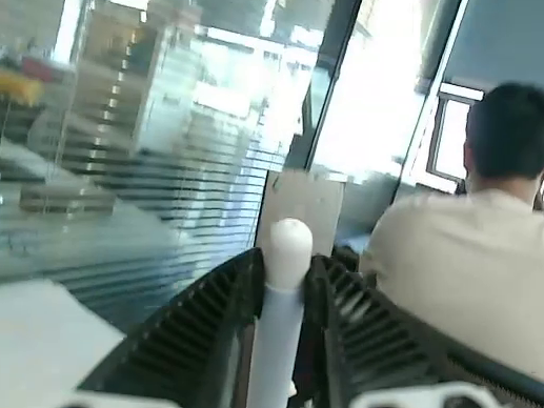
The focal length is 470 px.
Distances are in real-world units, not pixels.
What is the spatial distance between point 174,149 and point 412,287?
52.6cm

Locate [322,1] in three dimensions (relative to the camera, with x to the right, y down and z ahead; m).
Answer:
(0.131, -0.525, 1.210)

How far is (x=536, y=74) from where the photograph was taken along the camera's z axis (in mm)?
1971

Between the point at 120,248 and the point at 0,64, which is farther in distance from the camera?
the point at 120,248

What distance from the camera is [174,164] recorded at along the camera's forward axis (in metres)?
0.97

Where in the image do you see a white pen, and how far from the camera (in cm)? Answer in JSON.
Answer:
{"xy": [276, 335], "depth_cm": 13.8}

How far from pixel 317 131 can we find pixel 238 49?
410 mm

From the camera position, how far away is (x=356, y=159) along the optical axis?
1.59 metres

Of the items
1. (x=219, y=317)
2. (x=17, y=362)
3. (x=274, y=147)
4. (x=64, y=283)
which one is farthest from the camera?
(x=274, y=147)

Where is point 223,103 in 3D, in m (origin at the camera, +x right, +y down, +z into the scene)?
(-0.104, -0.217, 1.026)

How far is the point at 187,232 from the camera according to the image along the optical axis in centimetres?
104.6

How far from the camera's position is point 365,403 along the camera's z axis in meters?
0.08

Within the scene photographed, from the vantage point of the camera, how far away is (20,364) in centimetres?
60.9

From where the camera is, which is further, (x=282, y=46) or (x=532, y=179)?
(x=282, y=46)

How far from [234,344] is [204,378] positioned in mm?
12

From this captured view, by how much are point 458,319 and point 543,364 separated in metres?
0.14

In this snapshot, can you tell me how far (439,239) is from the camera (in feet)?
2.65

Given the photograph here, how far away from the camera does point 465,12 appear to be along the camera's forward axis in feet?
6.84
